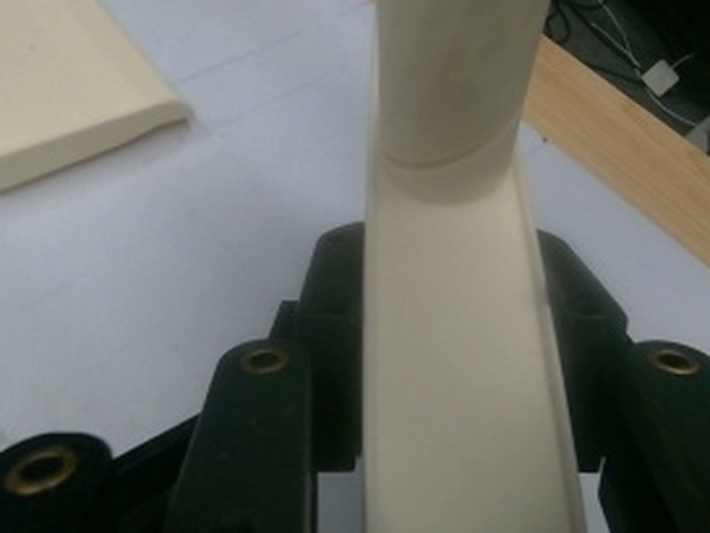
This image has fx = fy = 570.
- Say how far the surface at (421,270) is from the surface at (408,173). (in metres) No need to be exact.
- 0.02 metres
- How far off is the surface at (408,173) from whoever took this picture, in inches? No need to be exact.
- 4 inches
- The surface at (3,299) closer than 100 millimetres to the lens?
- No
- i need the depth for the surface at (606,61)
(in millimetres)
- 1542 millimetres
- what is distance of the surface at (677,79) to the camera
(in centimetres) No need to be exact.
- 145 centimetres
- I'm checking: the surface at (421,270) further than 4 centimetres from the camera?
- Yes
